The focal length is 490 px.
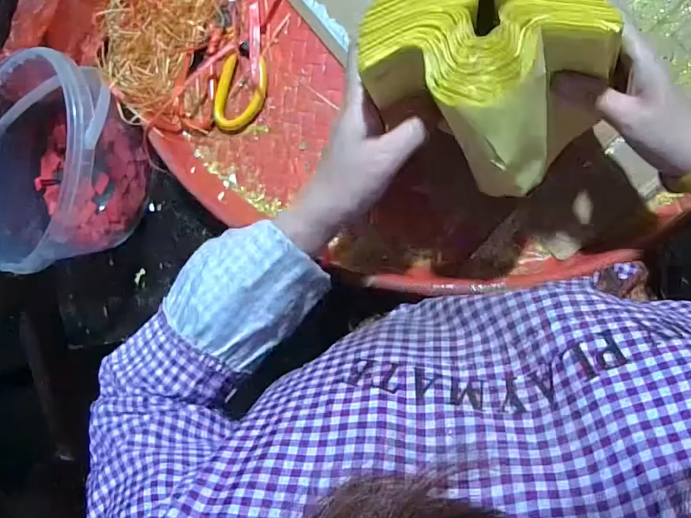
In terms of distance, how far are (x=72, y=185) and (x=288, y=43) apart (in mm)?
248

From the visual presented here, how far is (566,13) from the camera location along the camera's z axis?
225 mm

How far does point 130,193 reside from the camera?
503 mm

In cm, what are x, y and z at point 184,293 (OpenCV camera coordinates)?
(-11.7, 2.6, 34.2)

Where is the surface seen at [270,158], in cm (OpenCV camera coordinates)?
(-7.3, -9.5, 45.8)

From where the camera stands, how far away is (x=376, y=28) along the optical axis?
0.848 ft

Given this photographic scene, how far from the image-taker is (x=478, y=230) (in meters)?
0.41

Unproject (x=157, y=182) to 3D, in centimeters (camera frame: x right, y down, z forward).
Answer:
(-20.8, -8.1, 50.3)

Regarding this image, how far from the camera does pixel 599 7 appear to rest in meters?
0.22

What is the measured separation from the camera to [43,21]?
0.42 metres

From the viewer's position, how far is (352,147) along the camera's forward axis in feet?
0.98

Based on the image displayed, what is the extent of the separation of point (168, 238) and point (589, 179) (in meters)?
0.42

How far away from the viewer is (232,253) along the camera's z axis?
0.34 metres

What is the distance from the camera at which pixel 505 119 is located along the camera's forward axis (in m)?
0.24
